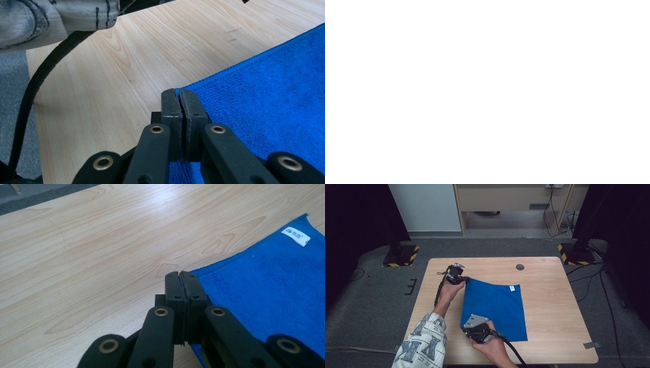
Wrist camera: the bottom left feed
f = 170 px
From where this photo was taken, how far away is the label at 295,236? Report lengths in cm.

23.9 centimetres

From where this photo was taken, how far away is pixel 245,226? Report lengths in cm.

24.6 centimetres

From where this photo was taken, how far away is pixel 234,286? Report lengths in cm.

19.6 centimetres

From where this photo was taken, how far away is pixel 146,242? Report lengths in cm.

22.0 centimetres

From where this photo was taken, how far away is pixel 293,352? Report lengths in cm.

5.4 centimetres

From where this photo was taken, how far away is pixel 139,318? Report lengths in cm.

17.5 centimetres

